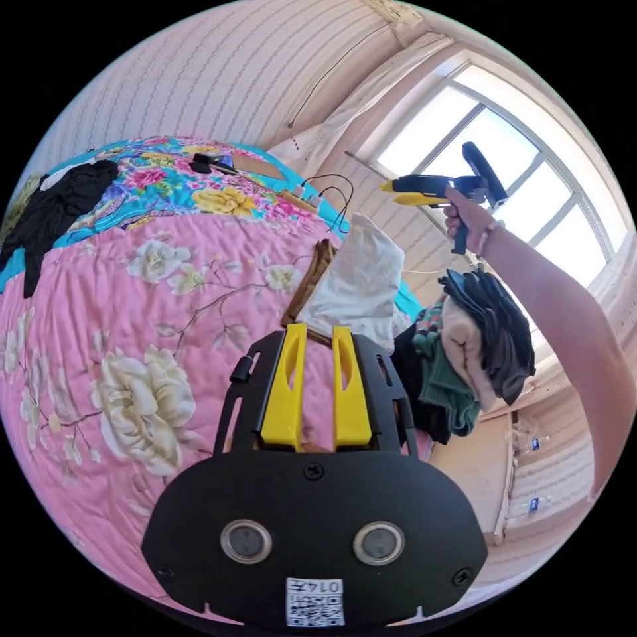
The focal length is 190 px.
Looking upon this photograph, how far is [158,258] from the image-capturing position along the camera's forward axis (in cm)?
30.0

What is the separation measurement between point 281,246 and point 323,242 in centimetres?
17.0

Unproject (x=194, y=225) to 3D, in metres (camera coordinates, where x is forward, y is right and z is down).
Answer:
(0.415, -0.359, -0.284)

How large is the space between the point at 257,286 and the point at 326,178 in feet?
6.286

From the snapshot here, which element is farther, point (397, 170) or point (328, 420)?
point (397, 170)

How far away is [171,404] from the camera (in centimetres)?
22.2

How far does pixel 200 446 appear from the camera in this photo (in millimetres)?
214

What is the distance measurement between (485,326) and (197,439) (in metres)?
0.585

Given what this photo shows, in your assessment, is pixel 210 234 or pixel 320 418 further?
pixel 210 234

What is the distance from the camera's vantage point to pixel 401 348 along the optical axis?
1.679 feet

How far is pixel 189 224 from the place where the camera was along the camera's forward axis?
0.405 metres

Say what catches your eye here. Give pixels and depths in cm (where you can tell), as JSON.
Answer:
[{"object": "white short sleeve", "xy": [355, 285]}, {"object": "window", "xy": [531, 166]}, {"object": "pink flowered quilt", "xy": [133, 345]}, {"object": "brown folded garment", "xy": [312, 279], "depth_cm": 52.6}]

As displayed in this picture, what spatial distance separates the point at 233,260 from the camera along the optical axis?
424 mm

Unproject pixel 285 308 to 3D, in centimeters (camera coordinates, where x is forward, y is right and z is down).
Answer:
(45.0, -8.6, -4.2)

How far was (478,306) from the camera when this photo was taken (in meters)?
0.339

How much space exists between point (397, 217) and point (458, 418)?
161.8 cm

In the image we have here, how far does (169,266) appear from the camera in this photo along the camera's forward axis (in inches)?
12.24

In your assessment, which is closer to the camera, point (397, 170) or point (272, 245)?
point (272, 245)
